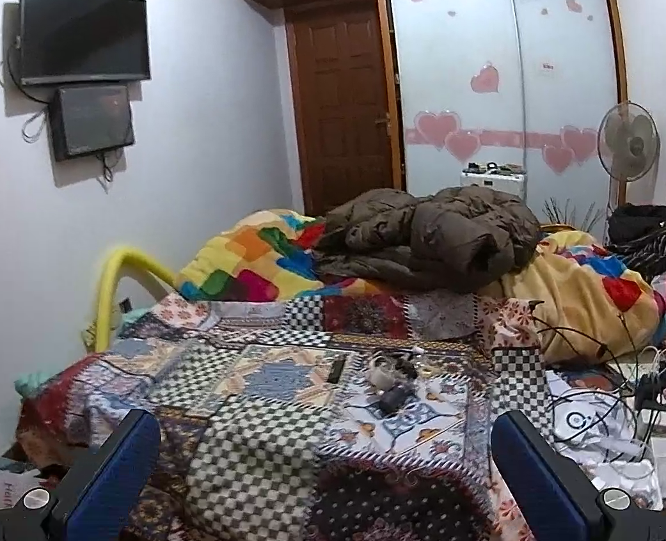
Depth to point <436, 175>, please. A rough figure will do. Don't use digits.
Two hundred forty centimetres
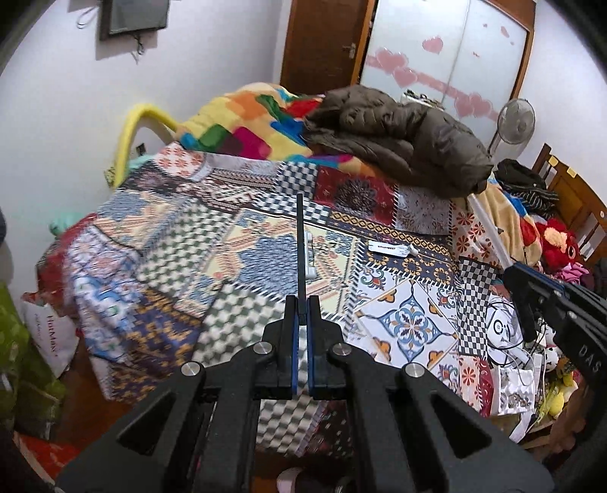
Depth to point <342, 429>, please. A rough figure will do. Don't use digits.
Twenty-six centimetres
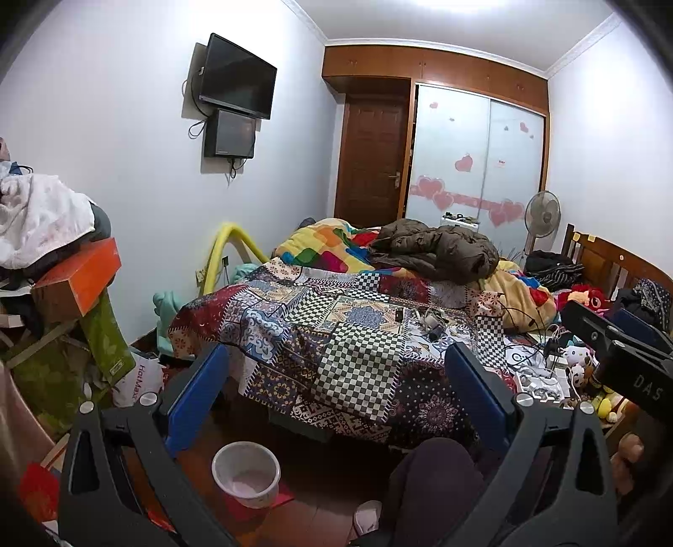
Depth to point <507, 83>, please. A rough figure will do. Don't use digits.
One hundred seventy-two centimetres
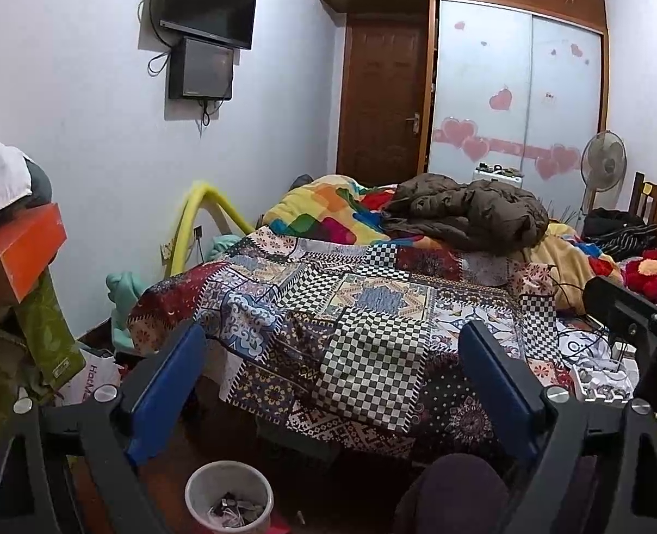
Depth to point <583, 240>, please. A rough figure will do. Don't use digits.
One hundred forty centimetres
